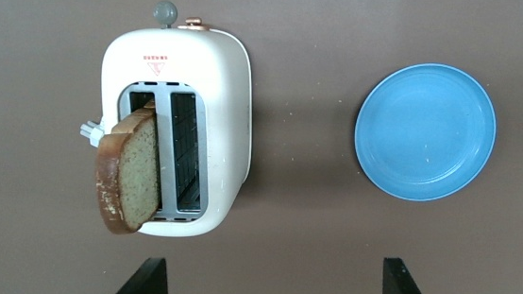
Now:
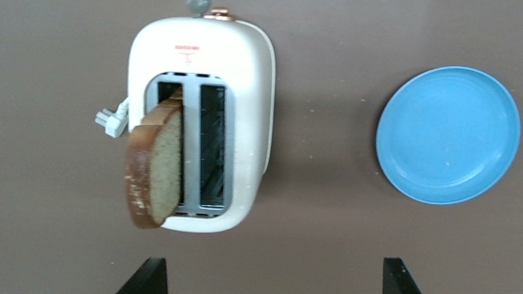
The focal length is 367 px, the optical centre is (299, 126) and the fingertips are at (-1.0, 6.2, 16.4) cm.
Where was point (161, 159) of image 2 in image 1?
[133, 166]
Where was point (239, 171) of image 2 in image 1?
[213, 175]
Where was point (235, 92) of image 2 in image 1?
[204, 98]
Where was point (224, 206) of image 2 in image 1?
[200, 210]
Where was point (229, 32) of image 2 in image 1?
[196, 41]
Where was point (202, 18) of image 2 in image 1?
[172, 28]
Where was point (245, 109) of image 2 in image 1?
[215, 114]
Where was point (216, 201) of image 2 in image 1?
[194, 206]
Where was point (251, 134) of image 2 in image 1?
[223, 139]
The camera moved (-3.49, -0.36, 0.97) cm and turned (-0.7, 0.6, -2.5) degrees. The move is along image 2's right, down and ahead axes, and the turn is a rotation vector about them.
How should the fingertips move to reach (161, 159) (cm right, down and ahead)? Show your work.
Match in image 1: (133, 166)
Lens distortion: small
Without the rotation = (133, 166) rotated by (0.7, -0.6, 2.5) degrees = (127, 154)
Shift in x = 127 - 161 = -34 px
Pixels from centre = 127 - 299 = -172 px
Depth = (focal length · move right - pixels from centre · move ahead) / shift = (367 · (-3.49) - (-172) · 0.97) / (-34) = (-1280.83 - (-166.84)) / (-34) = -1113.99 / (-34) = 32.8 cm
Right of the camera = (x - centre x) · depth / focal length = (161 - 299) · 32.8 / 367 = -12.3 cm
Down from the camera = (y - centre y) · depth / focal length = (159 - 126) · 32.8 / 367 = 2.9 cm
Offset = (right, down, depth) - fingertips = (-12.3, 2.9, 32.8) - (-1.0, 6.2, 16.4) = (-11.3, -3.3, 16.4) cm
Between the fingers? no
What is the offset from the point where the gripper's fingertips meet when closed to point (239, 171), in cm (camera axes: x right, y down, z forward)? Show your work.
Match in image 1: (213, 175)
Lens distortion: small
Without the rotation = (213, 175) rotated by (0.7, -0.6, 2.5) degrees = (207, 167)
Shift in x = 207 - 239 = -32 px
Pixels from centre = 207 - 299 = -92 px
Depth = (focal length · move right - pixels from centre · move ahead) / shift = (367 · (-3.49) - (-92) · 0.97) / (-32) = (-1280.83 - (-89.24)) / (-32) = -1191.59 / (-32) = 37.2 cm
Right of the camera = (x - centre x) · depth / focal length = (239 - 299) · 37.2 / 367 = -6.1 cm
Down from the camera = (y - centre y) · depth / focal length = (171 - 126) · 37.2 / 367 = 4.6 cm
Offset = (right, down, depth) - fingertips = (-6.1, 4.6, 37.2) - (-1.0, 6.2, 16.4) = (-5.1, -1.6, 20.8) cm
Between the fingers? no
